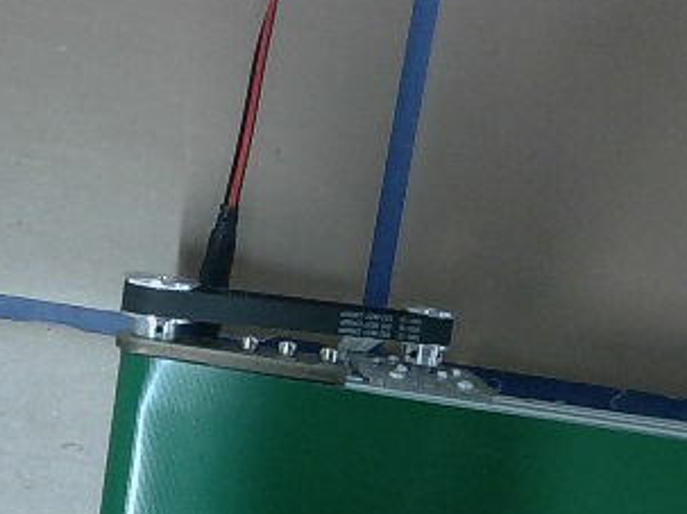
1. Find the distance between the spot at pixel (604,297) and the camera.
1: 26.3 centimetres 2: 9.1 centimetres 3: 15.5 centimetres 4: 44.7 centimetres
4: 44.7 centimetres
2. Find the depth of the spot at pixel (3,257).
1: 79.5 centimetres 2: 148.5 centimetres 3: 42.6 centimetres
3: 42.6 centimetres
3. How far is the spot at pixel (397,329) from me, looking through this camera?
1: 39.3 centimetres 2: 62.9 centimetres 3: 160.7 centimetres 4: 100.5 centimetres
1: 39.3 centimetres
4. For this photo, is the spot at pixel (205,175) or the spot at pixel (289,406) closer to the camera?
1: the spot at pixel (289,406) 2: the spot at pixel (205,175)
1: the spot at pixel (289,406)
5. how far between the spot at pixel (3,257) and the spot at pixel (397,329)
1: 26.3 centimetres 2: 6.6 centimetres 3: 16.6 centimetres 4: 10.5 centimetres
3: 16.6 centimetres
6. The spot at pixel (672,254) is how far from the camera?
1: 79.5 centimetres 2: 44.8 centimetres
2: 44.8 centimetres
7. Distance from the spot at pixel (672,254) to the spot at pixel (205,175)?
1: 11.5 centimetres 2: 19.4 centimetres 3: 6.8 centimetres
2: 19.4 centimetres
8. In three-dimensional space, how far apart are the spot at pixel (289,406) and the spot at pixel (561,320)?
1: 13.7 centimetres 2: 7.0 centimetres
1: 13.7 centimetres
